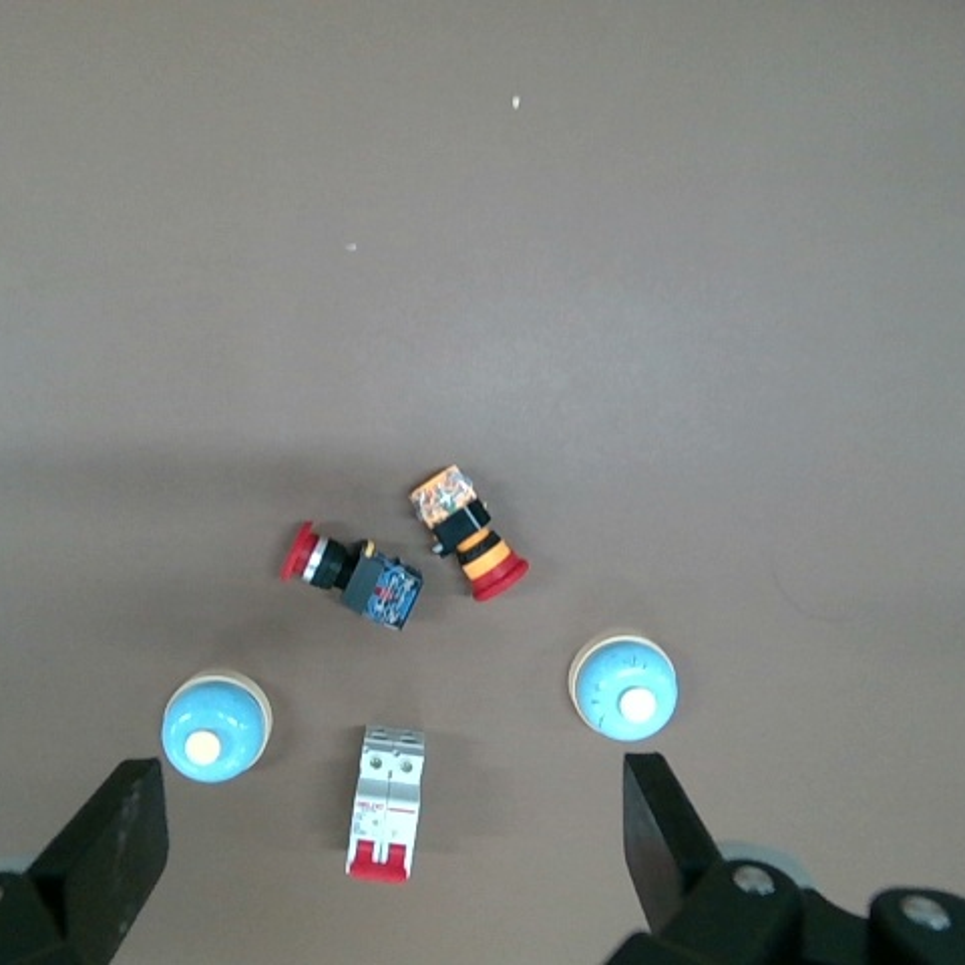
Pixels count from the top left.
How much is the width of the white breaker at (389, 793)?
Best guess: 3.5 cm.
